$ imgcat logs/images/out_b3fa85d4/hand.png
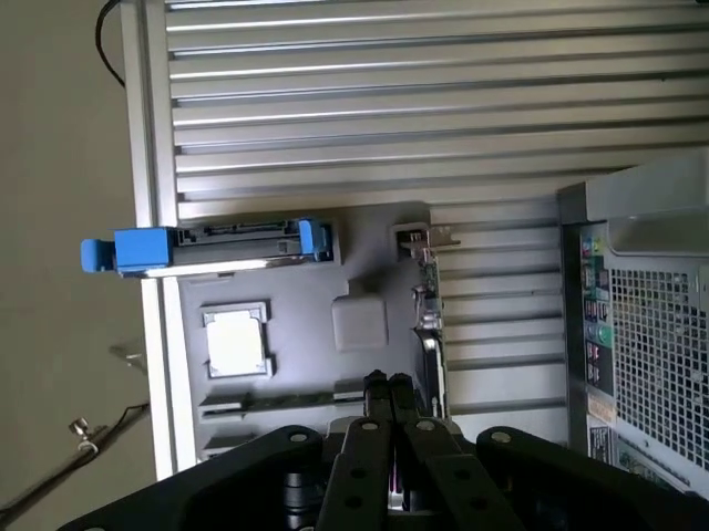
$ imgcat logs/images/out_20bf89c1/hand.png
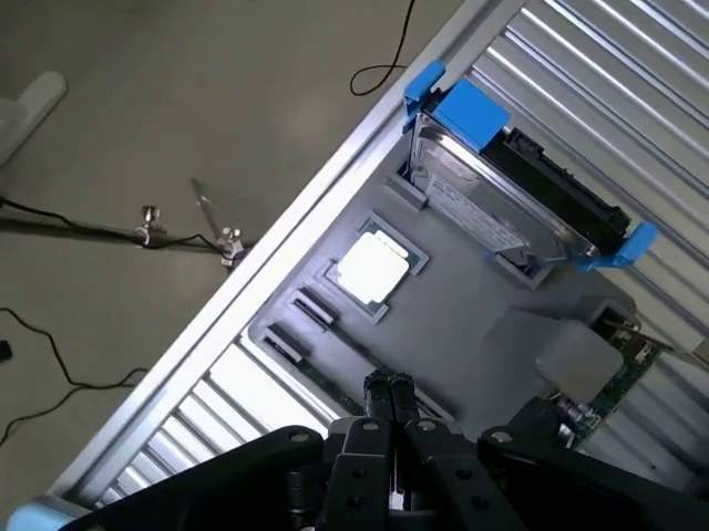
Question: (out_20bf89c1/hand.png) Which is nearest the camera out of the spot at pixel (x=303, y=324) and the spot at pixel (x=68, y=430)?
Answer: the spot at pixel (x=303, y=324)

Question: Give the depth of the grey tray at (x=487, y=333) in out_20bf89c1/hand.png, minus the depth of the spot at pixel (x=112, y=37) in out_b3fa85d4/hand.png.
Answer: -0.90 m

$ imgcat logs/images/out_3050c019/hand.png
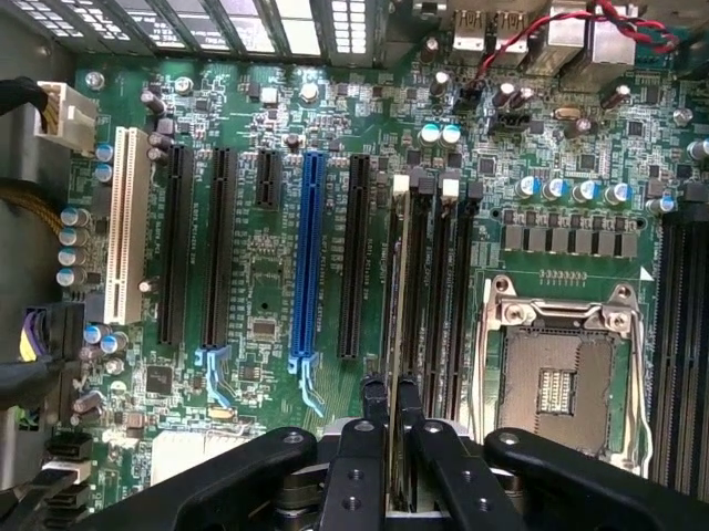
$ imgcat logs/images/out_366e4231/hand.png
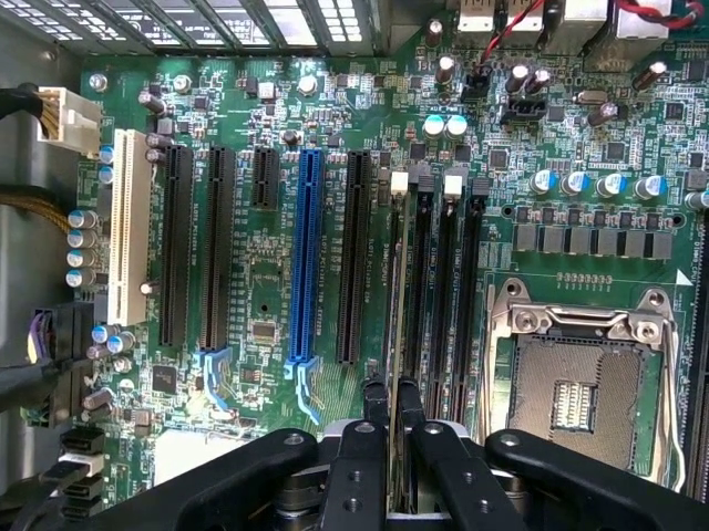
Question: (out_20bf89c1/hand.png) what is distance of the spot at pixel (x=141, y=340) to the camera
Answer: 1.24 m

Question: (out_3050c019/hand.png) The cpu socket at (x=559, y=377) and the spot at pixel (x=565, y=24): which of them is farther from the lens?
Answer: the cpu socket at (x=559, y=377)

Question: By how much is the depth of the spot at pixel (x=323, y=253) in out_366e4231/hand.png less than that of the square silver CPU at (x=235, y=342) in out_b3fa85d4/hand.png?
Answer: 0.16 m

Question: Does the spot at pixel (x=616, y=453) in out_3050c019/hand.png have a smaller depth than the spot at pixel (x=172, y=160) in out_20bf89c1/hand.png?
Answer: yes

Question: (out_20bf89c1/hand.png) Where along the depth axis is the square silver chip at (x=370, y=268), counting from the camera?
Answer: 0.32 m

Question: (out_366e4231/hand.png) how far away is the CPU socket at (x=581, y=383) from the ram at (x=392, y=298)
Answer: 0.09 m

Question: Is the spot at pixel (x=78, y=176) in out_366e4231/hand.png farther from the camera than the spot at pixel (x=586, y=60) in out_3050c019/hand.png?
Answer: yes

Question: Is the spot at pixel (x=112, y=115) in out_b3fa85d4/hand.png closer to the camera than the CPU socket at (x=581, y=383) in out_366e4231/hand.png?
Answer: no

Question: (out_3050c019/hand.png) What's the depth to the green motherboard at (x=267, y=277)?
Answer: 0.20 m

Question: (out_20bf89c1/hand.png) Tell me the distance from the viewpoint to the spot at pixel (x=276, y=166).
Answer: 1.23 m

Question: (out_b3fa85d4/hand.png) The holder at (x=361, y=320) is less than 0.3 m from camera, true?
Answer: yes

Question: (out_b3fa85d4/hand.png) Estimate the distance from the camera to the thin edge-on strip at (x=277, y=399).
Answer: 0.37 m

